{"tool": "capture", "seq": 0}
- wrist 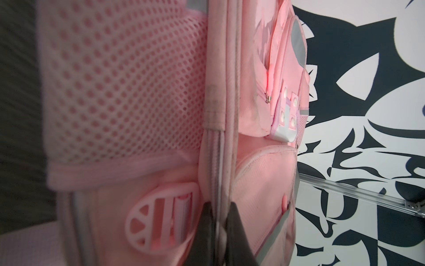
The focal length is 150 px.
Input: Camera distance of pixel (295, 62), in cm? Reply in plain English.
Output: In this image, the depth of pixel (295, 62) is roughly 21.8 cm.
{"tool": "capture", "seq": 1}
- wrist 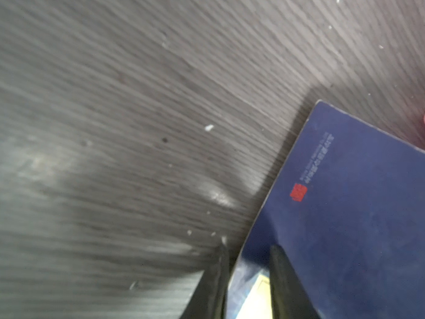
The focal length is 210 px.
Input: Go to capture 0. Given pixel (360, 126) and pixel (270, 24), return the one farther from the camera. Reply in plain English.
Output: Between pixel (360, 126) and pixel (270, 24), the one lying at greater depth is pixel (360, 126).
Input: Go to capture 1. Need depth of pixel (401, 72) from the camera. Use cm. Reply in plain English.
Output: The camera sees pixel (401, 72) at a depth of 9.5 cm.
